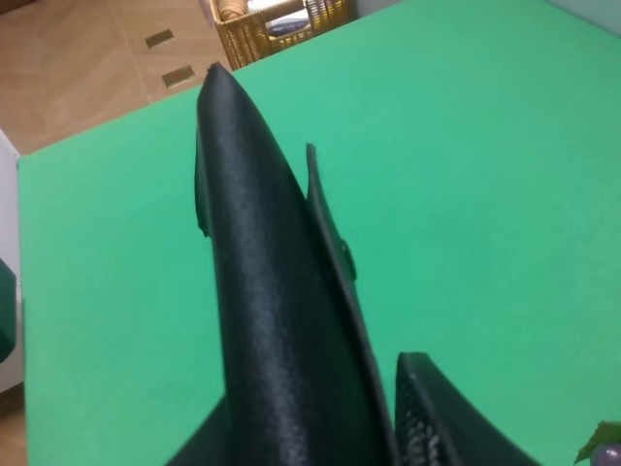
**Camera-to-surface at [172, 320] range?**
About 41.1 cm

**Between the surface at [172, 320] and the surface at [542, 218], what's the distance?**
About 26.4 cm

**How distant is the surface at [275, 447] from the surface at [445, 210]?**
About 37.4 cm

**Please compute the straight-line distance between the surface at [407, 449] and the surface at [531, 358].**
About 27.4 cm

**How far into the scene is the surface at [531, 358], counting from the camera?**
About 33.1 cm

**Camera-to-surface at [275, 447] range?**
About 6.7 cm

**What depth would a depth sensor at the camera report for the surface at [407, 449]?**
About 8.4 cm

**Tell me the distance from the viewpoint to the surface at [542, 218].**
About 39.9 cm

